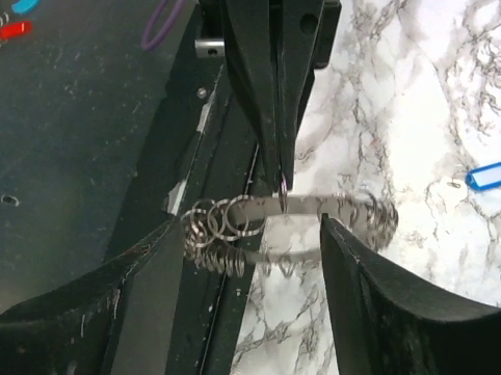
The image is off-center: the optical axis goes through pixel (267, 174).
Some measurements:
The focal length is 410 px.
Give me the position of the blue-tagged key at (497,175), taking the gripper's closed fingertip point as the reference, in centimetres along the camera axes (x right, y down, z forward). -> 22.3, -1.9, 23.3
